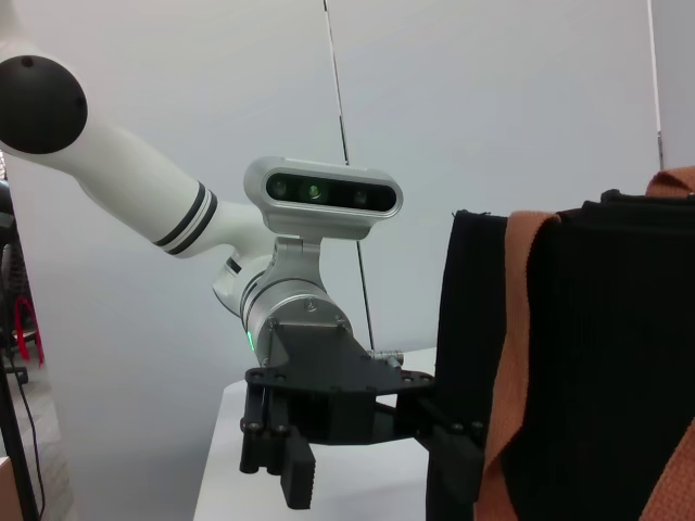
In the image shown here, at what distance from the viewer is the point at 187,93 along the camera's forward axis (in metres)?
0.80

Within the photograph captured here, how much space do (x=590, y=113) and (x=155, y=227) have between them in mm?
611

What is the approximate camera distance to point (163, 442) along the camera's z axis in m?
0.85

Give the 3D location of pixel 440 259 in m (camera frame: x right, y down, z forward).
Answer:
(0.112, -0.003, 0.861)

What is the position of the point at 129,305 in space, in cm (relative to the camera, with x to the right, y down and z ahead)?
(-28.0, 5.4, 82.1)

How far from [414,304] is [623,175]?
0.33 metres

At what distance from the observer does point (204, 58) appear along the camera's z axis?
796mm

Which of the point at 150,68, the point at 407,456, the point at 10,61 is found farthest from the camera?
the point at 150,68

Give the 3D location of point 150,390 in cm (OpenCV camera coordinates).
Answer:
(-25.9, 16.2, 83.7)

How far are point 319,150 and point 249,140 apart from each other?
0.09 metres

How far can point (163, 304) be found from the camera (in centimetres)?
82.6

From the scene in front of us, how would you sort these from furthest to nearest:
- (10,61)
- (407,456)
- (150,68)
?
(150,68) > (407,456) > (10,61)

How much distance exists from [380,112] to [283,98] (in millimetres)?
122

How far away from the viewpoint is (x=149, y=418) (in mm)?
841

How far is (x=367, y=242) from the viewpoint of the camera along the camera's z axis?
850mm

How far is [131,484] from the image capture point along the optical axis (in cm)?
84.9

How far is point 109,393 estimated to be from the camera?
83.1cm

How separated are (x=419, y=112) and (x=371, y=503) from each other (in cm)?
52.1

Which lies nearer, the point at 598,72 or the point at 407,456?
the point at 407,456

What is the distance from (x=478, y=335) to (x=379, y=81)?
23.05 inches

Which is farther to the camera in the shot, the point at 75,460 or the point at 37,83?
the point at 75,460

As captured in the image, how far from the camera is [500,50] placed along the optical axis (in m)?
0.84

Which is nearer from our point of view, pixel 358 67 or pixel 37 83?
pixel 37 83
